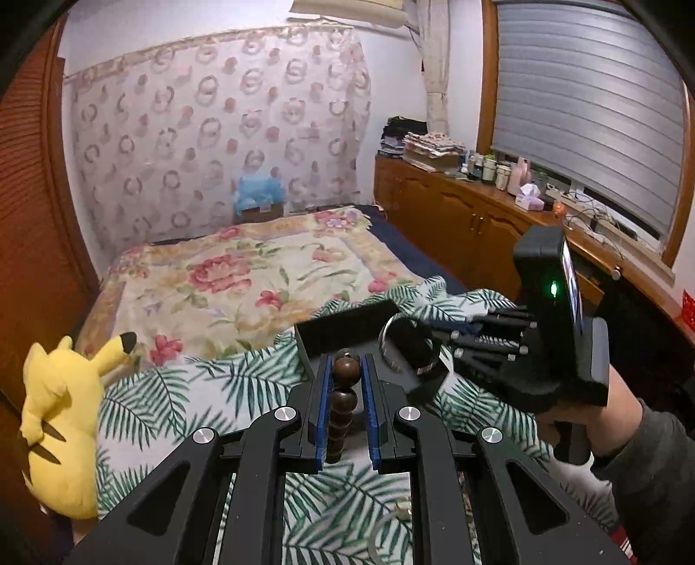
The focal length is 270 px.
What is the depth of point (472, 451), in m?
0.065
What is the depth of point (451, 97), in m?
1.546
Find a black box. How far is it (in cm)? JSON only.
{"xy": [355, 328], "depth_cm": 33.7}
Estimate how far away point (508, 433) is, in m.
0.244
